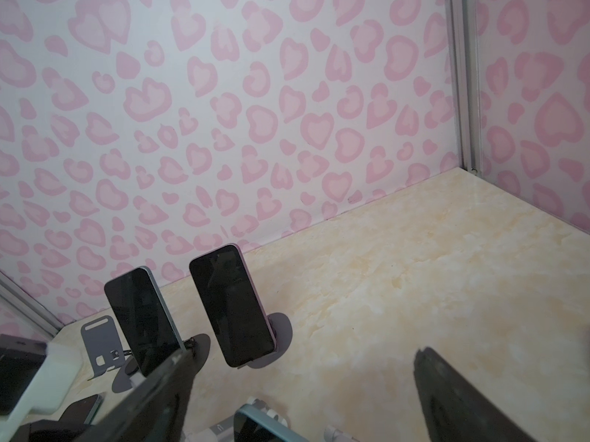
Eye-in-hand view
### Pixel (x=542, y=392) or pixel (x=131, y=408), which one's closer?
Pixel (x=131, y=408).

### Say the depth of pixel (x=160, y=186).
Roughly 58.6 centimeters.

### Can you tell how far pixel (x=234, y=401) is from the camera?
Roughly 32.7 centimeters.

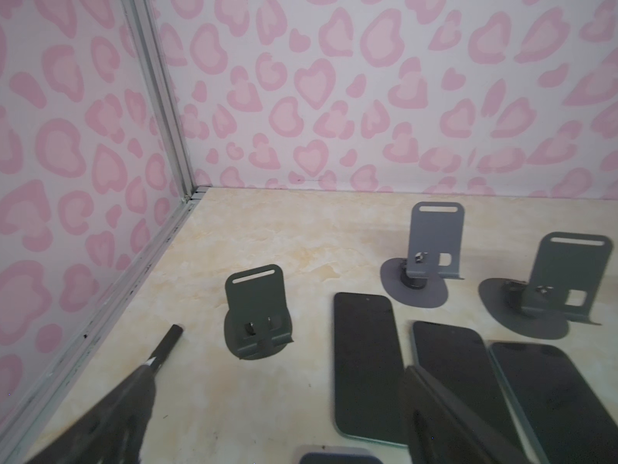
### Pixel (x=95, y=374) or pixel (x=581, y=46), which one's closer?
Pixel (x=95, y=374).

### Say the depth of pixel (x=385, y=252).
Roughly 41.7 centimeters.

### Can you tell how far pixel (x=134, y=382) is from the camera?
Roughly 7.6 centimeters.

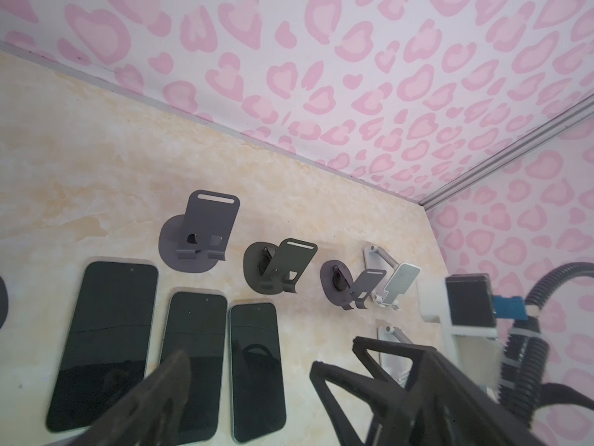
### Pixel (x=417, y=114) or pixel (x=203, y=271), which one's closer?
Pixel (x=203, y=271).

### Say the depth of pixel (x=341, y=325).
Roughly 44.0 centimeters.

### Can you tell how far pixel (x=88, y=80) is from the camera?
Roughly 38.4 centimeters.

